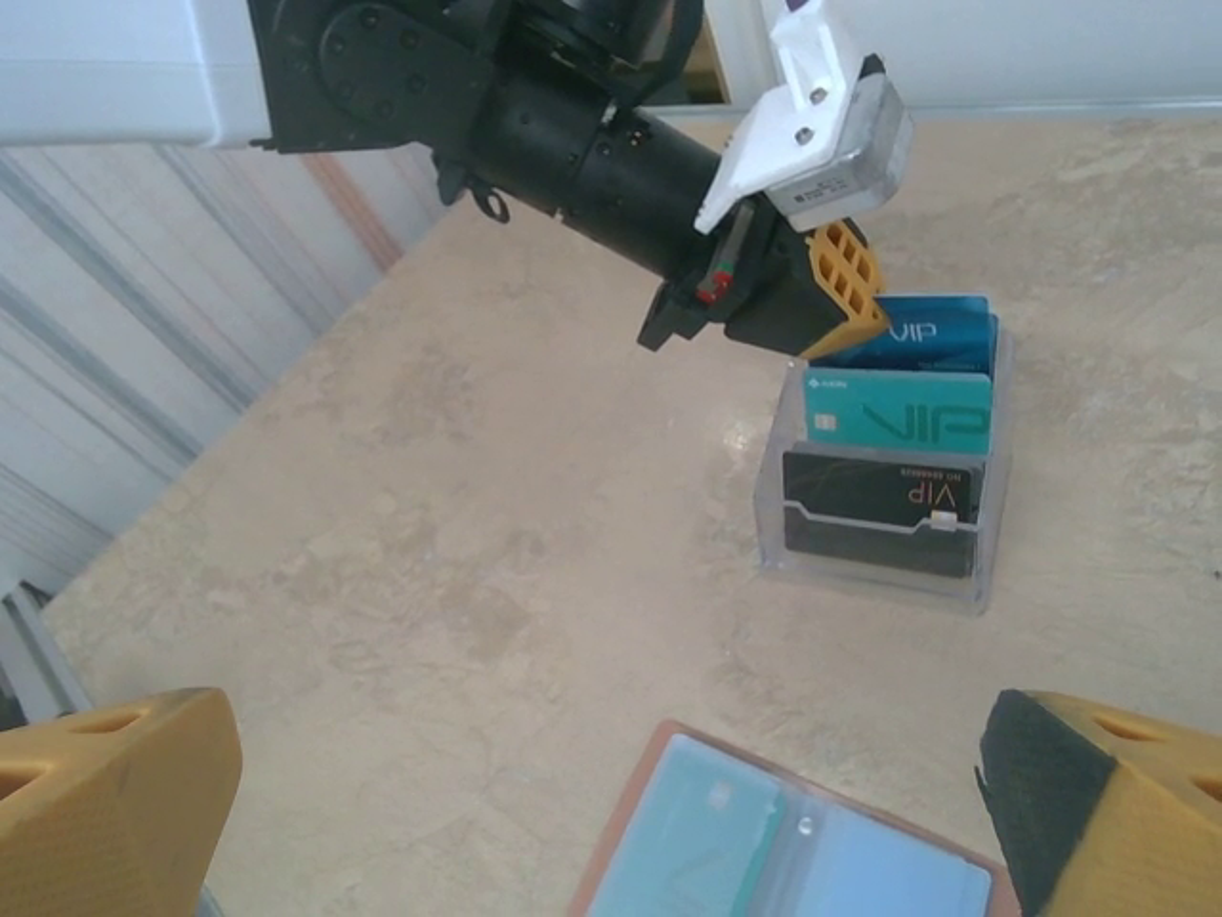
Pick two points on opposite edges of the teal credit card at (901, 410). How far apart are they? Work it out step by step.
True size ≈ 8.3 cm
Edge pixels: (807, 407), (990, 414)
Apparent size = √((990 − 807)² + (414 − 407)²) = 183 px
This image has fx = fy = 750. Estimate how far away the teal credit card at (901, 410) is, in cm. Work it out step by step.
Depth = focal length × true size ÷ apparent size = 750 × 8.3 ÷ 183 = 34.0 cm
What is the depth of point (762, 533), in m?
0.402
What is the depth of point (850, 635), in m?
0.354
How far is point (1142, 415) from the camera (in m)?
0.367
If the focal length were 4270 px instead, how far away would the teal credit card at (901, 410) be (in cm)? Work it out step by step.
Depth = focal length × true size ÷ apparent size = 4270 × 8.3 ÷ 183 = 193.7 cm
